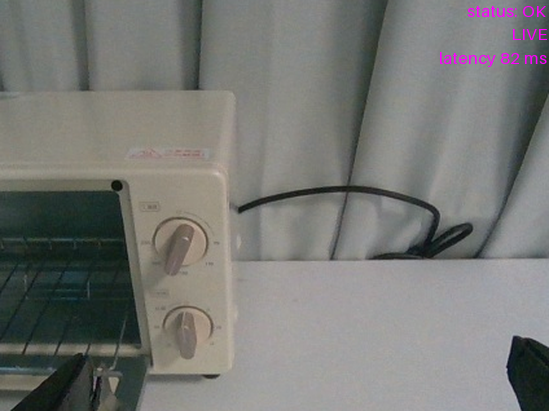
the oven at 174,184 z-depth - 12.8 inches
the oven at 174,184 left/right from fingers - left by 2.0 inches
